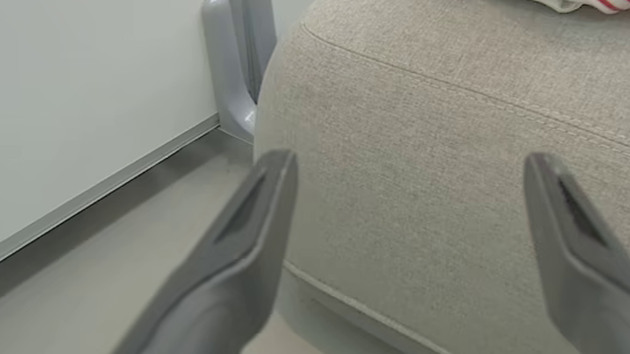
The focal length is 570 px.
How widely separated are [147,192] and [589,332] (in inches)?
28.78

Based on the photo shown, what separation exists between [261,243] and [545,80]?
0.293 m

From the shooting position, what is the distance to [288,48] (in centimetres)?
42.9

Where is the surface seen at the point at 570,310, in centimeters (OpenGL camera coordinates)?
(4.1, -2.2, -8.8)

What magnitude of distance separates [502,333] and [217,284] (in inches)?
13.69

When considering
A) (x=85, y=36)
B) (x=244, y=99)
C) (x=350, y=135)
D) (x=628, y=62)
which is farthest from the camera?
(x=244, y=99)

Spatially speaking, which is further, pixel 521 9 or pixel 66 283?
pixel 66 283

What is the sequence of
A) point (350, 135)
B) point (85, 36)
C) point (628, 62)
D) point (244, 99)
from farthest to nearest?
point (244, 99) → point (85, 36) → point (350, 135) → point (628, 62)

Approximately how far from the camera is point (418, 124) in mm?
358

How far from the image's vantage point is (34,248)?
697mm

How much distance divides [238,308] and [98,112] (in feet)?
1.938

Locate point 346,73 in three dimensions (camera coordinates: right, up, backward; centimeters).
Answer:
(2.3, 7.2, -38.9)

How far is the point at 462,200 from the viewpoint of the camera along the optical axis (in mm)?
348

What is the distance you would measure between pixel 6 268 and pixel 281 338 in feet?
1.072

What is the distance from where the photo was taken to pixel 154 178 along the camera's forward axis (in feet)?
2.587

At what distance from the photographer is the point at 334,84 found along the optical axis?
39.3 cm

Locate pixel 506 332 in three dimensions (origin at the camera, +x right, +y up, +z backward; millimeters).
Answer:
(132, -107, -380)

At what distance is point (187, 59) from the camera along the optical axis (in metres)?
0.688

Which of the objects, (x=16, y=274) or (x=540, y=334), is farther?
(x=16, y=274)

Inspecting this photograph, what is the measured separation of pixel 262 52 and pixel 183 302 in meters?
0.708

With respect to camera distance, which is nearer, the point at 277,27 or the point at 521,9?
the point at 521,9

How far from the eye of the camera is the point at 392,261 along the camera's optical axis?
414mm

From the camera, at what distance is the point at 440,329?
424mm
